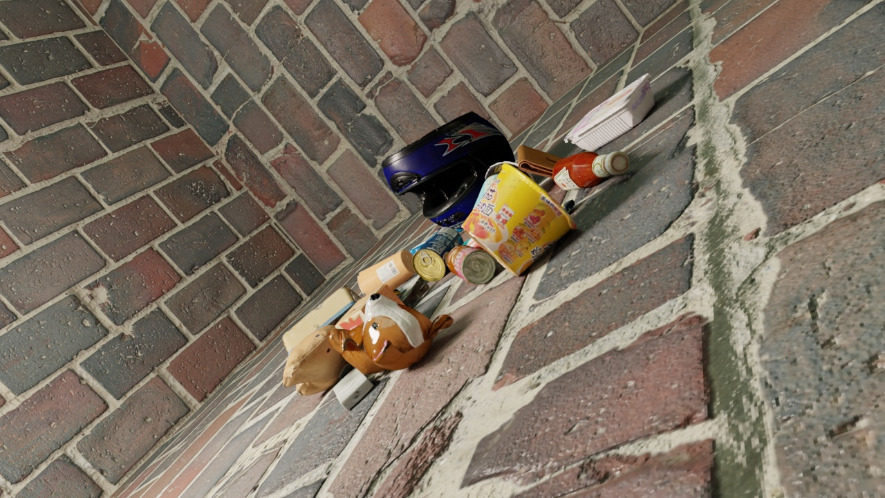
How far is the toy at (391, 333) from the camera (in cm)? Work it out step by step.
Endpoints: (329, 340), (453, 319)
True span ≈ 18.4 cm
Span in pixels = sqrt((453 - 329)^2 + (340 - 319)^2) = 126 px
Focal length ≈ 630 px
Distance = focal length * true span / span in pixels = 630 * 18.4 / 126 = 92.0 cm
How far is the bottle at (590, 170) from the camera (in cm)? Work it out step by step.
Endpoints: (552, 178), (629, 159)
True span ≈ 12.6 cm
Span in pixels = sqrt((629 - 552)^2 + (178 - 159)^2) = 79 px
Distance = focal length * true span / span in pixels = 630 * 12.6 / 79 = 100.5 cm
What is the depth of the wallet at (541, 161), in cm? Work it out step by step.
Endpoints: (517, 147), (559, 160)
True span ≈ 8.7 cm
Span in pixels = sqrt((559 - 517)^2 + (160 - 147)^2) = 44 px
Distance = focal length * true span / span in pixels = 630 * 8.7 / 44 = 124.6 cm
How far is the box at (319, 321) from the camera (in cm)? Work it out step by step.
Endpoints: (284, 347), (354, 292)
True span ≈ 17.1 cm
Span in pixels = sqrt((354 - 284)^2 + (347 - 292)^2) = 89 px
Distance = focal length * true span / span in pixels = 630 * 17.1 / 89 = 121.0 cm
